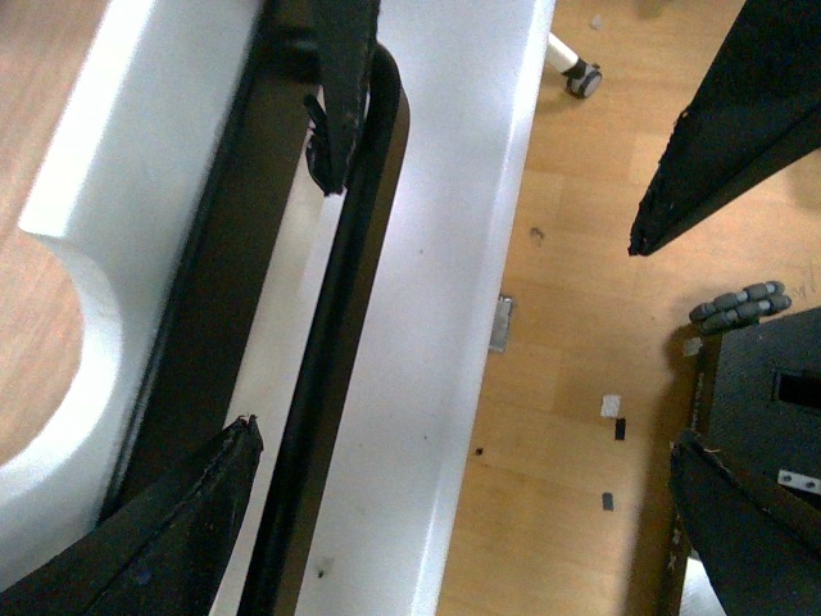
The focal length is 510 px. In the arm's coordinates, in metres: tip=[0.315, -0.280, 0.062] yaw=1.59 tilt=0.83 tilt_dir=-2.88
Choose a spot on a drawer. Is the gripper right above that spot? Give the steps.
Drawer: at (89, 245)
Where the gripper would land: (533, 459)
Gap right in the picture ≈ -0.046 m
Gap up in the picture ≈ 0.022 m
Picture right, in the arm's axes = (cos(yaw), sin(yaw)) = (cos(1.59), sin(1.59)) = (-0.019, 1.000)
Picture up, in the arm's axes = (-sin(yaw), cos(yaw)) = (-1.000, -0.019)
Move = gap right × picture right + gap up × picture up = -0.046 × (-0.019, 1.000) + 0.022 × (-1.000, -0.019) = (-0.021, -0.046) m
Target = tip + move = (0.315, -0.280) + (-0.021, -0.046) = (0.294, -0.326) m
Length of the move = √((-0.021)² + (-0.046)²) = 0.051 m
Lined up (within 0.02 m)? 0.051 ≥ 0.02, so no
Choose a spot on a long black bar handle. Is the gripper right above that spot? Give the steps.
Long black bar handle: at (335, 335)
Where the gripper would land: (533, 459)
Gap right in the picture ≈ -0.021 m
Gap up in the picture ≈ 0.015 m
Picture right, in the arm's axes = (cos(yaw), sin(yaw)) = (cos(1.59), sin(1.59)) = (-0.019, 1.000)
Picture up, in the arm's axes = (-sin(yaw), cos(yaw)) = (-1.000, -0.019)
Move = gap right × picture right + gap up × picture up = -0.021 × (-0.019, 1.000) + 0.015 × (-1.000, -0.019) = (-0.015, -0.021) m
Target = tip + move = (0.315, -0.280) + (-0.015, -0.021) = (0.300, -0.301) m
Length of the move = √((-0.015)² + (-0.021)²) = 0.026 m
Lined up (within 0.02 m)? 0.026 ≥ 0.02, so no
